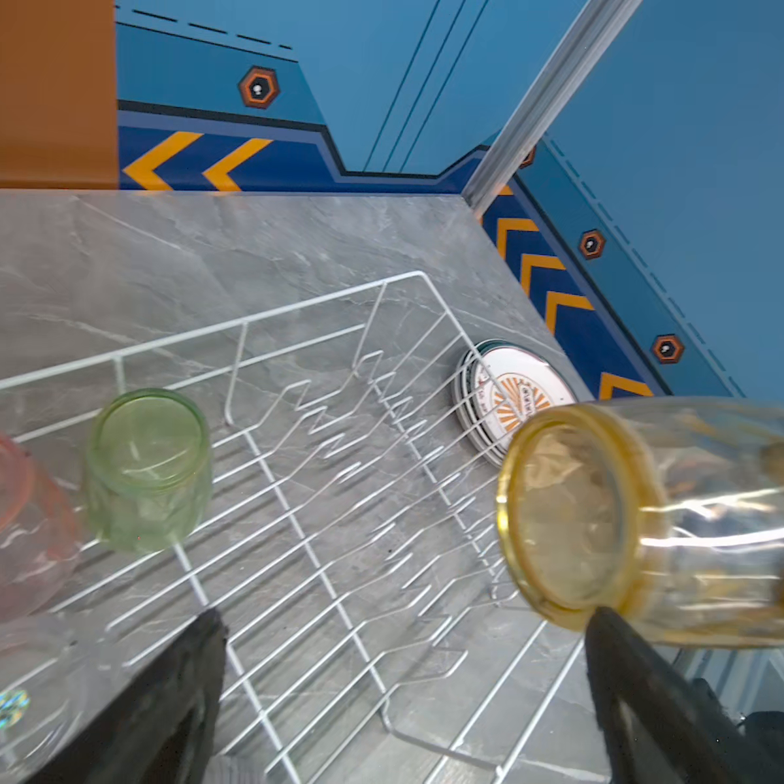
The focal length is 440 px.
Sideways bump of the green tumbler with the gripper: trailing edge is right or left, camera view?
=> right
Scanning the gripper left-to-right across the camera view, does it line up with the green tumbler before or after crossing where it is now?
=> before
